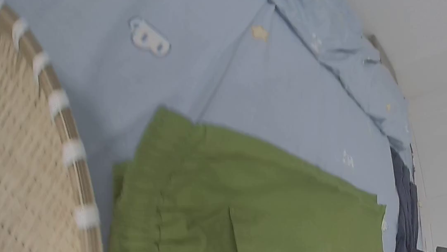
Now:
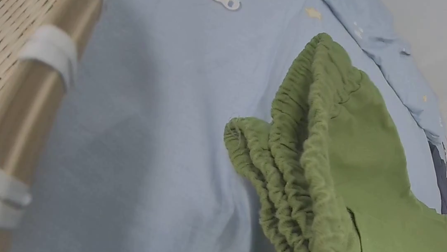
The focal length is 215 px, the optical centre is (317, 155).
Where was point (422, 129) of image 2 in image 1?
[385, 136]
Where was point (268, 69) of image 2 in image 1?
[191, 115]
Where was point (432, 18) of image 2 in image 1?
[410, 20]
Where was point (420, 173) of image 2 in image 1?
[374, 184]
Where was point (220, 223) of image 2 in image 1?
out of view
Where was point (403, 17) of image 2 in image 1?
[381, 17]
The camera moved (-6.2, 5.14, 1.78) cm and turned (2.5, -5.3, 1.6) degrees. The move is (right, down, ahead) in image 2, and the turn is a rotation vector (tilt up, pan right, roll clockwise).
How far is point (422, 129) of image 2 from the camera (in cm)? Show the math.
In image 1: (385, 136)
Lens distortion: too large to triangulate
Depth by eye ≈ 74.8 cm
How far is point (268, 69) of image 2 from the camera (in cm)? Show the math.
In image 1: (191, 115)
Lens distortion: too large to triangulate
Depth by eye ≈ 18.7 cm
